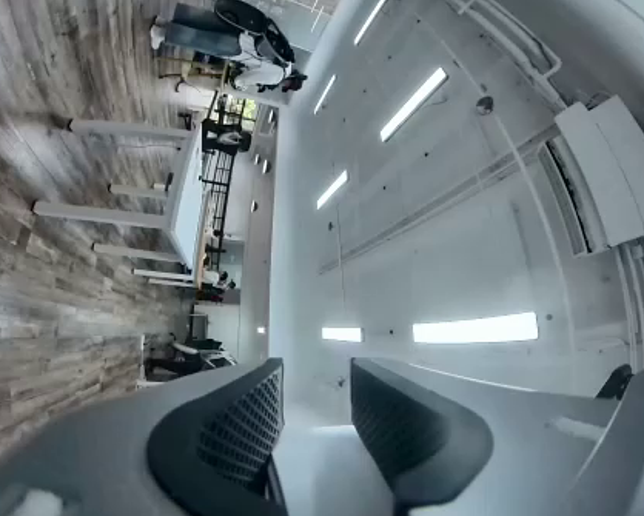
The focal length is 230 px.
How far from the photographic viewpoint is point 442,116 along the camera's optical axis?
2.752 metres

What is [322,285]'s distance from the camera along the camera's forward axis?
5.361 meters

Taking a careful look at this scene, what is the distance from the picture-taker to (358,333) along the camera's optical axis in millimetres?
2932

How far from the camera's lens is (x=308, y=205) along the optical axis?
5.814 meters

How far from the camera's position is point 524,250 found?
1.730 m

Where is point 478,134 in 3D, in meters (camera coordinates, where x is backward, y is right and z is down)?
(-2.262, 1.870, -1.442)

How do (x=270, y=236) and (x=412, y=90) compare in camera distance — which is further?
(x=270, y=236)

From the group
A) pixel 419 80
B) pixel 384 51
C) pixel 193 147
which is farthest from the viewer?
pixel 384 51

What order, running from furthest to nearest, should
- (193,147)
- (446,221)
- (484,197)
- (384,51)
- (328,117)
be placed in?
(328,117), (384,51), (446,221), (484,197), (193,147)

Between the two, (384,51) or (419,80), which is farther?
(384,51)

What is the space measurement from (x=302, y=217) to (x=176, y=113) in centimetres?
362.3

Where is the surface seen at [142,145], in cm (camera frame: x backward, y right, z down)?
(-172.1, -170.8, -106.6)

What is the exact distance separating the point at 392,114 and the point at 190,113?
3.654 meters

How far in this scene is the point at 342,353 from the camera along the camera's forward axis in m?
4.223

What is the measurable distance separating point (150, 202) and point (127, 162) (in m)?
0.901

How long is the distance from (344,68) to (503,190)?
5470 millimetres

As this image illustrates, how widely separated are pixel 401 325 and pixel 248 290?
455.9 centimetres

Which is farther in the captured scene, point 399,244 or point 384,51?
point 384,51

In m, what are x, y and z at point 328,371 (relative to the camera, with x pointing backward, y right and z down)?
(-4.551, 0.154, 2.365)

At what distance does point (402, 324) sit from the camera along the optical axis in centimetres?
303.0

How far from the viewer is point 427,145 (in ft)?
9.902

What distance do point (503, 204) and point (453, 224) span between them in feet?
2.038

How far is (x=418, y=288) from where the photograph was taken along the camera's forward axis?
2.882m
